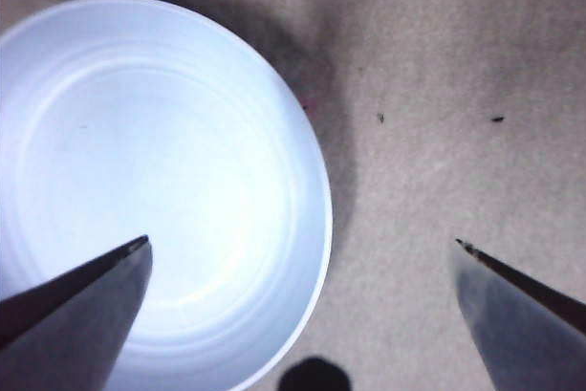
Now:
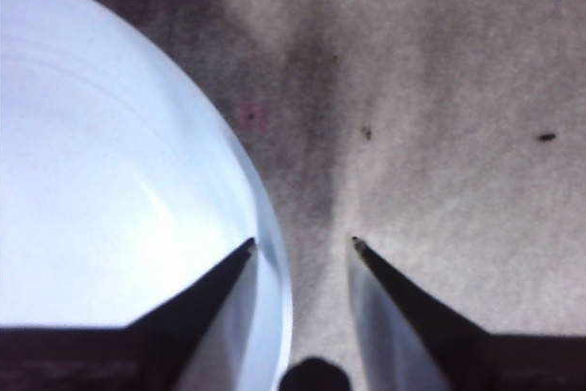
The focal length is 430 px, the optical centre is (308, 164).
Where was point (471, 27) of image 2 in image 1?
[445, 50]
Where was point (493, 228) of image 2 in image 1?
[467, 184]
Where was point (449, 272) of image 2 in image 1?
[439, 217]
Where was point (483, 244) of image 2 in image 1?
[461, 195]
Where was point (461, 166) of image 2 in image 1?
[443, 140]
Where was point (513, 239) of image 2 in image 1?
[482, 191]
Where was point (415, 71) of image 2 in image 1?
[411, 77]
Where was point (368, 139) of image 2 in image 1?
[382, 121]
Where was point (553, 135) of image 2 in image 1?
[502, 118]
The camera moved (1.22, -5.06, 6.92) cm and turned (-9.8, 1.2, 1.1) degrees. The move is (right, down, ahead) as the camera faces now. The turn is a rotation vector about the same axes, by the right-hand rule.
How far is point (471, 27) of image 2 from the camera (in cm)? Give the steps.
Same point in image 1: (445, 50)
Lens distortion: small
Without the rotation = (445, 50) rotated by (9.8, -1.2, -1.1) degrees = (440, -35)
Parallax in y = -35 - 27 = -62 px
Pixels from centre = -35 - 164 = -199 px
Depth = (focal length · move down - pixels from centre · move ahead) / parallax = (430 · (-5.06) - (-199) · 6.92) / (-62) = (-2175.8 - (-1377.08)) / (-62) = -798.72 / (-62) = 12.9 cm
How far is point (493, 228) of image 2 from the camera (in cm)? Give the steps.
Same point in image 1: (467, 184)
Lens distortion: small
Without the rotation = (467, 184) rotated by (9.8, -1.2, -1.1) degrees = (458, 107)
Parallax in y = 107 - 228 = -121 px
Pixels from centre = 107 - 164 = -57 px
Depth = (focal length · move down - pixels from centre · move ahead) / parallax = (430 · (-5.06) - (-57) · 6.92) / (-121) = (-2175.8 - (-394.44)) / (-121) = -1781.36 / (-121) = 14.7 cm
